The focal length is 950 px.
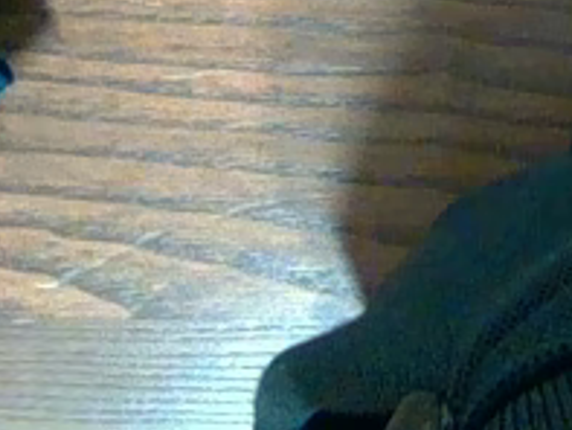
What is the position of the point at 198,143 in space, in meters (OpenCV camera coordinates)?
(-0.024, -0.021, 0.282)

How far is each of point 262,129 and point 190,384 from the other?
0.08m

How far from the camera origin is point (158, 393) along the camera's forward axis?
0.29 m

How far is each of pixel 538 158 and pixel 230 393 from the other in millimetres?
112

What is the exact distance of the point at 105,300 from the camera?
291 millimetres

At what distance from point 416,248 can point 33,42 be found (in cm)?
12.5

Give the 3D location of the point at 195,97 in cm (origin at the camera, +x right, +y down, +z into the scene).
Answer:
(-2.5, -3.4, 28.1)

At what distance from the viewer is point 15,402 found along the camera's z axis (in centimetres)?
29.9

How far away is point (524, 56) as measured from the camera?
10.31 inches

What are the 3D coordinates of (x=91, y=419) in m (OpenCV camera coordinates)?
(-0.053, 0.058, 0.295)

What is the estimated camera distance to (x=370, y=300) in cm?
27.7

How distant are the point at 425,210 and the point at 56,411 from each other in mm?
121

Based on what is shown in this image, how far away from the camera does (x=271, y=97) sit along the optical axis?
0.28 metres

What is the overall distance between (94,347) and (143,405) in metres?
0.02

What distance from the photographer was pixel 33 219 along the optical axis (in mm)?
292

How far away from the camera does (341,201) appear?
27.6cm

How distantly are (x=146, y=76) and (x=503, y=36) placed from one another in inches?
4.08

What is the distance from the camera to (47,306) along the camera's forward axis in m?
0.29
